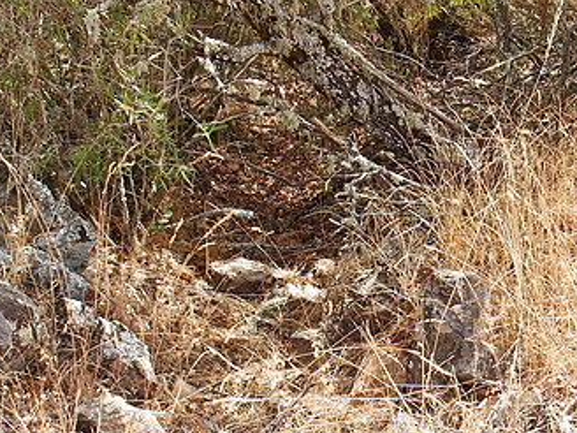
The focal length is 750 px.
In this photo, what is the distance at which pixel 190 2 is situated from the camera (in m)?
3.07

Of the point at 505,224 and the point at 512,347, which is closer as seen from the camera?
the point at 512,347

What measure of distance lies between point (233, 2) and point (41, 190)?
1079 millimetres

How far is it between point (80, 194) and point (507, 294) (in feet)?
5.08

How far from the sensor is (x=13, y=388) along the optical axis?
209 centimetres

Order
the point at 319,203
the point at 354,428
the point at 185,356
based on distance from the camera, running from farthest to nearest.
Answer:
the point at 319,203, the point at 185,356, the point at 354,428

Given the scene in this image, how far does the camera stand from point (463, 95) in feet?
12.0

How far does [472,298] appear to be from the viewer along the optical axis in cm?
226

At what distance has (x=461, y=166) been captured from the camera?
306 centimetres

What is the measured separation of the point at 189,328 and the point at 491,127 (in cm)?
177

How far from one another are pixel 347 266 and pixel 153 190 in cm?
75

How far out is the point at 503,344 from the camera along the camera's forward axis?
2236 millimetres

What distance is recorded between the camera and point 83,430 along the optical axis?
2018mm

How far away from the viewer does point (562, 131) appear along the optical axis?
124 inches

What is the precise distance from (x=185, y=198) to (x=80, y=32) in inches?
32.3

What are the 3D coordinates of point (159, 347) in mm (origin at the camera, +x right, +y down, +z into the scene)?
(-415, 418, 2361)

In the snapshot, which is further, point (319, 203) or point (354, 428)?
point (319, 203)

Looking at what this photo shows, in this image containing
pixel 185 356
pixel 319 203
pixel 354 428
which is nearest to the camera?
pixel 354 428

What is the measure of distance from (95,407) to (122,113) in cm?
106

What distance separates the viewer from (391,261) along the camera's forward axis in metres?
2.62

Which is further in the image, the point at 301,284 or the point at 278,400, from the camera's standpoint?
the point at 301,284

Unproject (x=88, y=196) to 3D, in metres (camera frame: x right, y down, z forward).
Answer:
(-0.76, -0.08, 2.79)

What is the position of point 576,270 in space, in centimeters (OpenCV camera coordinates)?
(91, 17, 247)
